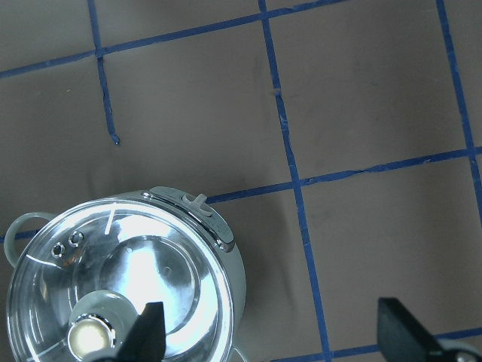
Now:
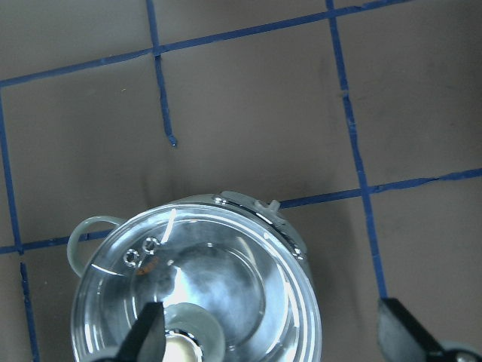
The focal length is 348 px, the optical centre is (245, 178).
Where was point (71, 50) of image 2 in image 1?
[17, 52]
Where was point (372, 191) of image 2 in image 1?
[303, 184]
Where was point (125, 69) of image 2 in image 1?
[69, 70]
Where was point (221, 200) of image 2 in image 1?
[149, 195]
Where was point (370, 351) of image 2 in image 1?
[302, 333]
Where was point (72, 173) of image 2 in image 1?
[21, 171]
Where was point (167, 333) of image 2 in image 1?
[85, 317]
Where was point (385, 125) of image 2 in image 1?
[315, 121]
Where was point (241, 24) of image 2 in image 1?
[179, 26]
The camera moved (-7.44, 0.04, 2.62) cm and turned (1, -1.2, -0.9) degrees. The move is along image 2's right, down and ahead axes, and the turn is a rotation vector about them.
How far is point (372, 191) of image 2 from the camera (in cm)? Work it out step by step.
Same point in image 1: (303, 184)
Lens distortion: small
Without the rotation = (303, 184) rotated by (-1, 1.2, 0.9) degrees = (310, 191)
Shift in x = 310 - 372 = -62 px
Pixels from centre = 310 - 245 = 65 px
Depth = (focal length * move right - pixels from centre * move ahead) / shift = (348 * (-7.44) - 65 * 2.62) / (-62) = (-2589.12 - 170.3) / (-62) = -2759.42 / (-62) = 44.5 cm
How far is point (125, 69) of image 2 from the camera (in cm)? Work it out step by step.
Same point in image 1: (69, 70)
Lens distortion: small
Without the rotation = (69, 70) rotated by (-1, 1.2, 0.9) degrees = (81, 75)
Shift in x = 81 - 125 = -44 px
Pixels from centre = 81 - 245 = -164 px
Depth = (focal length * move right - pixels from centre * move ahead) / shift = (348 * (-7.44) - (-164) * 2.62) / (-44) = (-2589.12 - (-429.68)) / (-44) = -2159.44 / (-44) = 49.1 cm
